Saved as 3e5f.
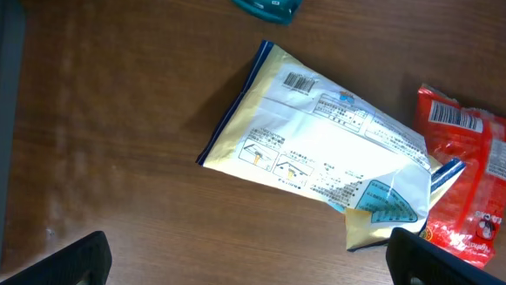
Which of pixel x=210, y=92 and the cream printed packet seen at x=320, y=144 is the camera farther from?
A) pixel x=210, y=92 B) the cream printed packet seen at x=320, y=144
A)

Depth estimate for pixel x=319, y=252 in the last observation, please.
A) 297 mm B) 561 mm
A)

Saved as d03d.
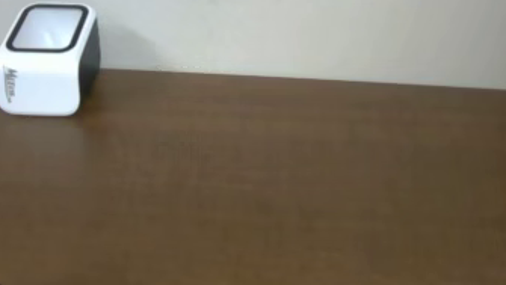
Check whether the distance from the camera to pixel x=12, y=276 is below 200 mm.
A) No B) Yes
A)

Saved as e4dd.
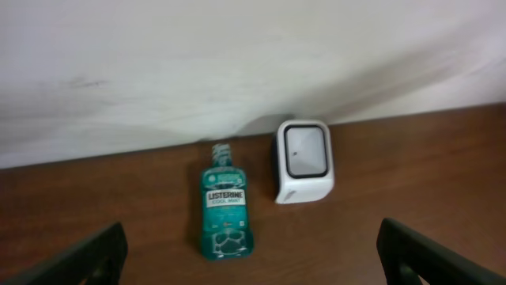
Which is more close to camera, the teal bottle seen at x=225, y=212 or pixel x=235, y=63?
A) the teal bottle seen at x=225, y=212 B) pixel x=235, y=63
B)

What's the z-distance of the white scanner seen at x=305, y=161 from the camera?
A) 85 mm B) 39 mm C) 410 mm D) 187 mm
C)

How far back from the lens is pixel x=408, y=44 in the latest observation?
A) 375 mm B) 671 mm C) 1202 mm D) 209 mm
A)

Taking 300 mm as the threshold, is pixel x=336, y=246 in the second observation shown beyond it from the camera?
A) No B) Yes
B)

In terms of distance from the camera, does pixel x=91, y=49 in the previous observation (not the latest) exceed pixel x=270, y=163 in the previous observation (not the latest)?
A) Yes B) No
A)

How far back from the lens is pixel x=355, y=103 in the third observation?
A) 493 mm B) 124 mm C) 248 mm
A)

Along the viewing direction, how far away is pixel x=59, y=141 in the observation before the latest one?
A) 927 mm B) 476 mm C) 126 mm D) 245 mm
B)

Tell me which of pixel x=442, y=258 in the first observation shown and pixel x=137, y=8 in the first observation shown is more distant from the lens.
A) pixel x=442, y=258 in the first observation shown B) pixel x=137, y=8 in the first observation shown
B)

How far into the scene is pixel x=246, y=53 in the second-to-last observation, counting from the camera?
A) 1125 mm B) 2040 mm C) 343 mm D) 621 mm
D)

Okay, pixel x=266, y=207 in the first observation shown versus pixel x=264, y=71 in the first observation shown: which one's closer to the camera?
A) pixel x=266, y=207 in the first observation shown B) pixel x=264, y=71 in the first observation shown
B)

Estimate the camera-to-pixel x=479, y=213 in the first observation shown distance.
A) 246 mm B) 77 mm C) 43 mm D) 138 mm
A)

